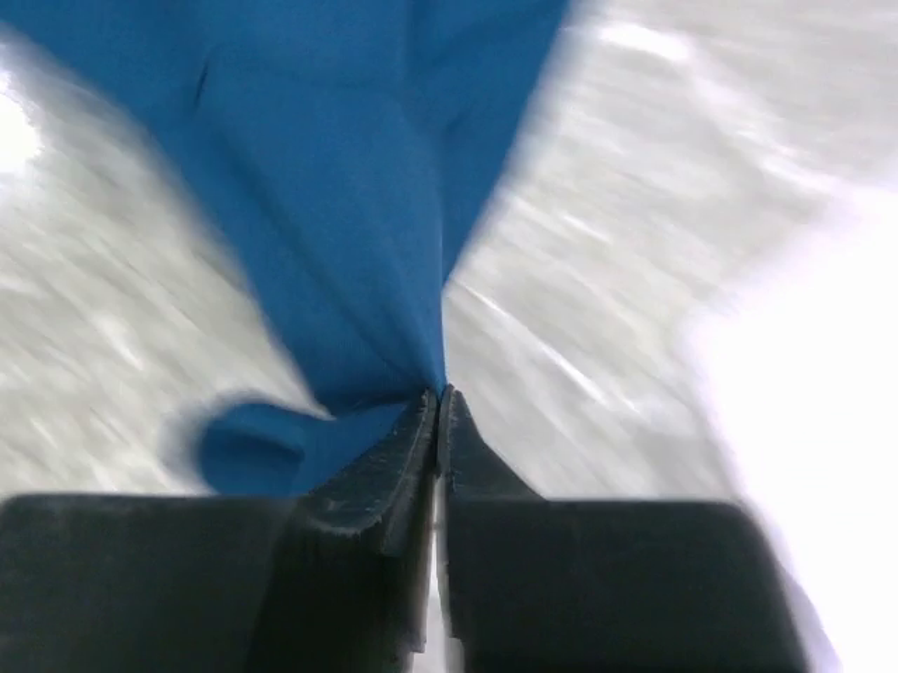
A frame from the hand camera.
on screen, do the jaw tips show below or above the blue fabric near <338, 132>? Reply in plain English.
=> In the frame, the jaw tips are below the blue fabric near <338, 132>.
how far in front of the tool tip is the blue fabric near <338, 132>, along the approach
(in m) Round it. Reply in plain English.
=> 0.15 metres.
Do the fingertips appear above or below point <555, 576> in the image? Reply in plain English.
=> In the image, the fingertips are above point <555, 576>.
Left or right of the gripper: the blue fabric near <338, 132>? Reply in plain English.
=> Left, I think.
